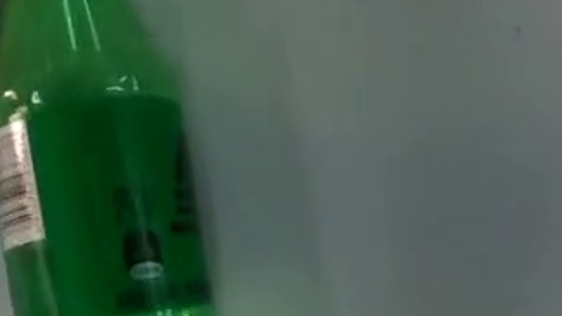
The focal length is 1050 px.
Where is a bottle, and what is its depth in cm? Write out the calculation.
Position in the image: (78, 107)
Endpoints: (9, 281), (200, 247)
Apparent span = √((200 - 9)² + (281 - 247)²) = 194 px
True span ≈ 5.8 cm
Depth = focal length × true span / apparent span = 1050 × 5.8 / 194 = 31.4 cm
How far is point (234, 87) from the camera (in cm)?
35.1
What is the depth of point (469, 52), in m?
0.343
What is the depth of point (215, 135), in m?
0.351
